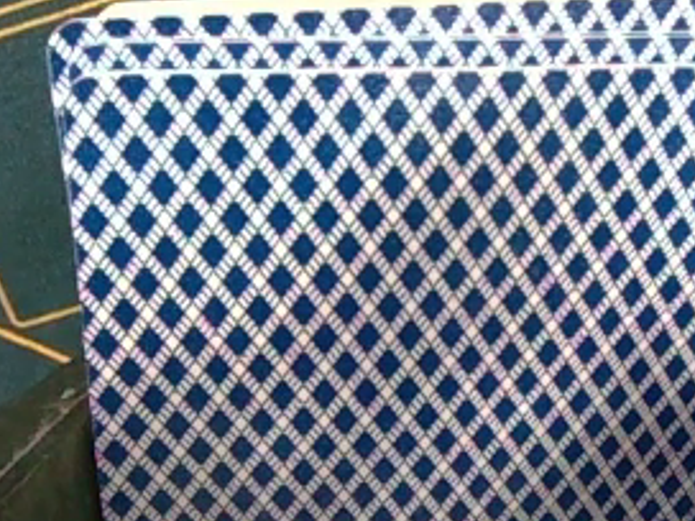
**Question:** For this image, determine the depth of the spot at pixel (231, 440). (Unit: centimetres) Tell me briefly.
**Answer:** Estimated at 10.9cm.

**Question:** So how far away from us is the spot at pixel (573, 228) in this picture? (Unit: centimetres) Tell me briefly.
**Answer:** Estimated at 10.2cm.

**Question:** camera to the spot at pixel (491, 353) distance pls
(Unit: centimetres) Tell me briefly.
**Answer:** 10.7cm from the camera.

